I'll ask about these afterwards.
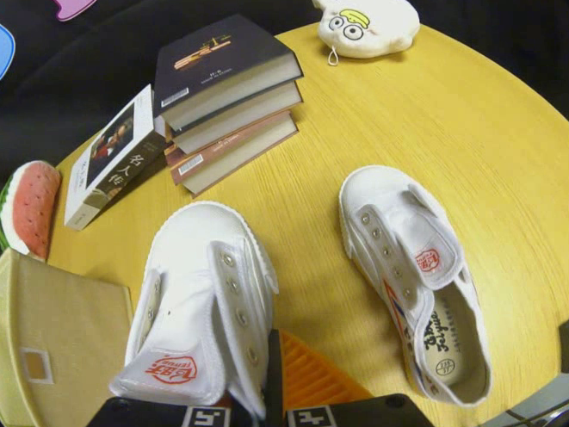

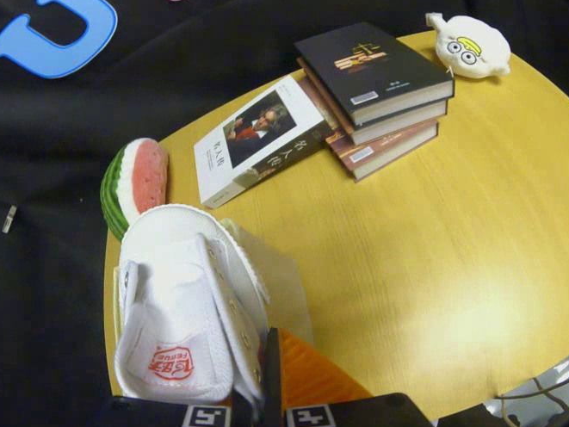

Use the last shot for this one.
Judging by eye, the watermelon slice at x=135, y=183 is 48.5 cm from the camera.
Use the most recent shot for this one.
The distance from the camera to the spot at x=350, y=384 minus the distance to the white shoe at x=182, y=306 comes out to -4.8 cm.
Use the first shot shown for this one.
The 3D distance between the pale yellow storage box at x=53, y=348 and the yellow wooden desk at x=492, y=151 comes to 51.0 cm.
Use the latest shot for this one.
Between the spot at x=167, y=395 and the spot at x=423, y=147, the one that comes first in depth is the spot at x=167, y=395.
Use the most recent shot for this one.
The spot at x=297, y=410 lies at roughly 6.5 cm from the camera.
